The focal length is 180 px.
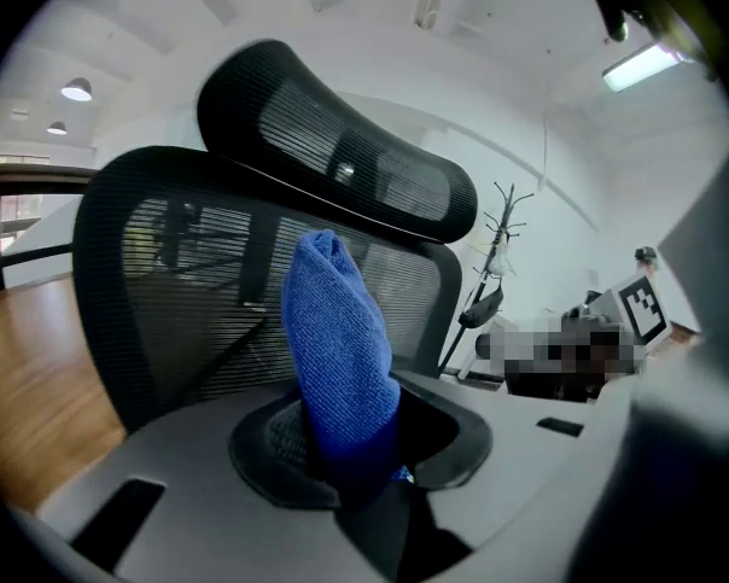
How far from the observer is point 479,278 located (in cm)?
123.1

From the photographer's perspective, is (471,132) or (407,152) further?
(471,132)

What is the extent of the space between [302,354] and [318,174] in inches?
6.11

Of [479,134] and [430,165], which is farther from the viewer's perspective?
[479,134]

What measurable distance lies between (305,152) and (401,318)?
0.244 m

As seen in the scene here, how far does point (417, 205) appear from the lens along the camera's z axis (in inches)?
9.20

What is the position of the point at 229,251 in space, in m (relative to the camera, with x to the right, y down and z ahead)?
(-0.112, -0.033, 0.128)

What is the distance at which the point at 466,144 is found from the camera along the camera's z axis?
1.165 m

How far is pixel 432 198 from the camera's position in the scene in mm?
240

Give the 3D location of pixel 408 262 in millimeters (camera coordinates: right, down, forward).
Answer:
(66, -43, 267)

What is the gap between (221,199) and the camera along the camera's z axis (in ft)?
0.371

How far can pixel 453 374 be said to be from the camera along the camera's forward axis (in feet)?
5.571

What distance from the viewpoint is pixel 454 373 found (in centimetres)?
169.5

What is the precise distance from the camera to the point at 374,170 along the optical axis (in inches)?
7.52

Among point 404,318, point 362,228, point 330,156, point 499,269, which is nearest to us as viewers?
point 330,156

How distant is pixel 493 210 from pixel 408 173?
158.4 centimetres

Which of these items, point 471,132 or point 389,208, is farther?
point 471,132

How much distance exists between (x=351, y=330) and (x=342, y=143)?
7.41 inches

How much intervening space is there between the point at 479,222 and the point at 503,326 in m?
0.900

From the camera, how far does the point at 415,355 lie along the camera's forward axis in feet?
1.034

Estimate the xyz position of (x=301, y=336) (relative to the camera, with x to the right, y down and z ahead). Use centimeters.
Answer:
(-2.7, 1.9, 7.5)

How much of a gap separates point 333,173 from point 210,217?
11.8 cm

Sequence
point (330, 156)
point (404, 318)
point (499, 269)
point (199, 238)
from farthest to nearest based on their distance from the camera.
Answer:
point (499, 269) > point (404, 318) > point (330, 156) > point (199, 238)
